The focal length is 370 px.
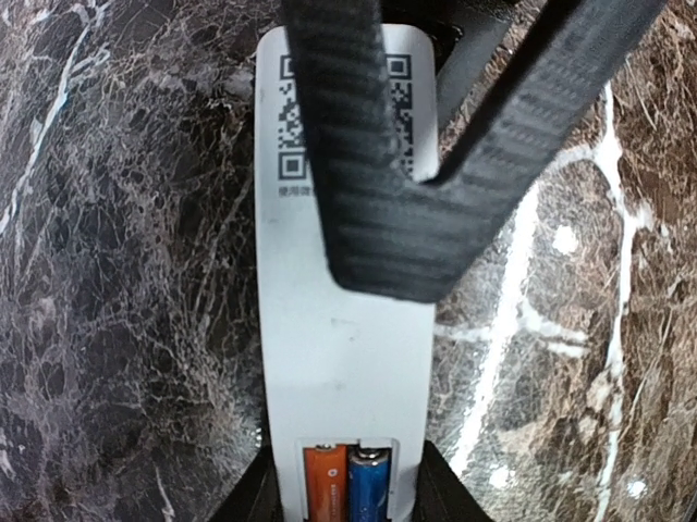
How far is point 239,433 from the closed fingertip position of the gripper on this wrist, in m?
0.04

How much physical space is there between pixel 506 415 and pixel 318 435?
0.217 feet

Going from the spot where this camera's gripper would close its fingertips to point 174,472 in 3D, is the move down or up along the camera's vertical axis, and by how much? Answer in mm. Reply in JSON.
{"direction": "down", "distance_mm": 20}

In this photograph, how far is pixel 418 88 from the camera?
0.07 m

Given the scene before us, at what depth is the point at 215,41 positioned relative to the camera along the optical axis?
0.374ft

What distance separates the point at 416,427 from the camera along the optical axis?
77 mm

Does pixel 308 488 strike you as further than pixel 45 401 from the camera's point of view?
No

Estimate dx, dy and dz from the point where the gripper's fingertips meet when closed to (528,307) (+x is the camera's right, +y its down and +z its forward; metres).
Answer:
(0.057, -0.040, 0.014)

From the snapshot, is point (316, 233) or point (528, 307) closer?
point (316, 233)

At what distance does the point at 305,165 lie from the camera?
0.220ft

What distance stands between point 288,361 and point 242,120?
79 mm

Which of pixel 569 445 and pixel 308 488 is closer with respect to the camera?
pixel 308 488

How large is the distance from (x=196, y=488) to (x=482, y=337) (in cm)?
10.9

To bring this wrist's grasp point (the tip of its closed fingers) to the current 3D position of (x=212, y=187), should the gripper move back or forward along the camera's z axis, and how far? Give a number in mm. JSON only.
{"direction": "forward", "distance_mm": 19}

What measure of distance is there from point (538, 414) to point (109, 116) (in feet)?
0.61

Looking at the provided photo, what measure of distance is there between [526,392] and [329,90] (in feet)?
0.37

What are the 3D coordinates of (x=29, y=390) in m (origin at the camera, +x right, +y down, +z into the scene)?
(-0.128, 0.053, 0.111)

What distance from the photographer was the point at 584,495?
0.10m

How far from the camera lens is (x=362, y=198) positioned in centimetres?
3.6

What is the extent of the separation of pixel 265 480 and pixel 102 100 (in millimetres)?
140

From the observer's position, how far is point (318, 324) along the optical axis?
0.07m

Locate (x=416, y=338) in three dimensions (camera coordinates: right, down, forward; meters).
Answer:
(0.016, 0.015, 0.073)

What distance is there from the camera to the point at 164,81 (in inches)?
4.49

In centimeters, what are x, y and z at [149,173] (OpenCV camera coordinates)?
(-6.4, -3.0, 11.3)

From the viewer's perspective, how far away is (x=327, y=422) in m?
0.08
